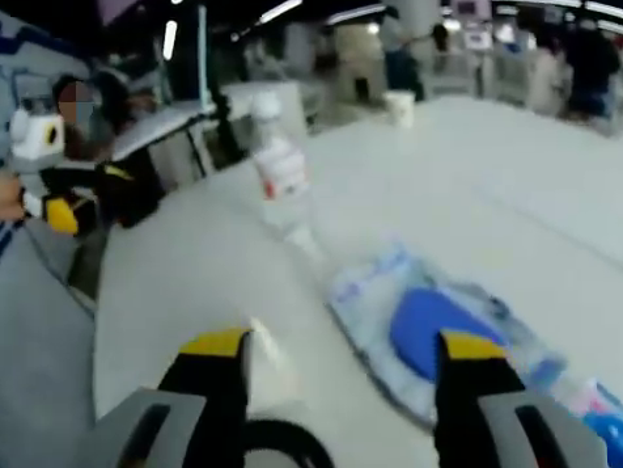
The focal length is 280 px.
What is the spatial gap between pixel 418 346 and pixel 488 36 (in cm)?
357.8

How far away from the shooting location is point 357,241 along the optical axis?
33.0 centimetres

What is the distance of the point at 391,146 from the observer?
0.546 metres

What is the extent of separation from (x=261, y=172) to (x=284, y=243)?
0.099m

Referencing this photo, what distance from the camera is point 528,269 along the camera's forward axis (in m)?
0.229

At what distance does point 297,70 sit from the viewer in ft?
13.904

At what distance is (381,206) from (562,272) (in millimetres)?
256

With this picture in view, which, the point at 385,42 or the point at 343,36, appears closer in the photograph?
the point at 385,42

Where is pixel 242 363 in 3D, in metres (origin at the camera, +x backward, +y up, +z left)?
(-0.088, -0.046, 0.025)

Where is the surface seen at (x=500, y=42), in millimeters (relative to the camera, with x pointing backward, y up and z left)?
(-2175, 2299, -2260)

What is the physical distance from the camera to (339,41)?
12.584 feet

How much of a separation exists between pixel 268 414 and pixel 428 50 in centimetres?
296.8

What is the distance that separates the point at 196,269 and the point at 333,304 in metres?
0.198

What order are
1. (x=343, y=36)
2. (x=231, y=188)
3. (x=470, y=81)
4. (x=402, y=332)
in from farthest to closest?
1. (x=343, y=36)
2. (x=470, y=81)
3. (x=231, y=188)
4. (x=402, y=332)

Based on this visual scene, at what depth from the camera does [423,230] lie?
1.048 ft

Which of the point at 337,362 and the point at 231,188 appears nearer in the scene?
the point at 337,362

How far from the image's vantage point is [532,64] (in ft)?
4.383

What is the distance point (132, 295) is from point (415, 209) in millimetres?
412

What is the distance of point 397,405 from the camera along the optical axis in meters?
0.171

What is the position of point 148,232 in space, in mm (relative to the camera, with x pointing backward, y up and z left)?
(-455, -3, 305)

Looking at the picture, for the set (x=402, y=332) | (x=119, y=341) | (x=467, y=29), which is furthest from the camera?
(x=467, y=29)

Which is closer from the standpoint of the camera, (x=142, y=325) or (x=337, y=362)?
(x=337, y=362)

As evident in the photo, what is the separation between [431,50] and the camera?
207.7cm
